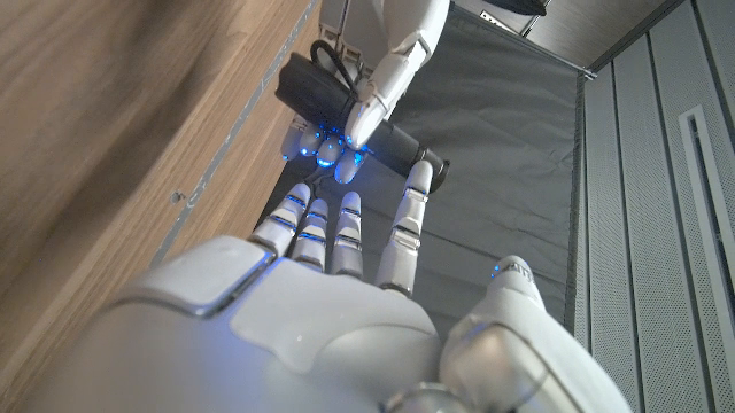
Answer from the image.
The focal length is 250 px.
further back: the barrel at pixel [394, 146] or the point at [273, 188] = The point at [273, 188].
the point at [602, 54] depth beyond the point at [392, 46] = 1.69m.
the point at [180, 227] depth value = 0.29m.
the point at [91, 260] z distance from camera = 0.19m.
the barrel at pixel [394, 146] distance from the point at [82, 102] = 0.19m.
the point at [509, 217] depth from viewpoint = 0.74m.
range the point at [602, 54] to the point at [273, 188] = 2.53m.
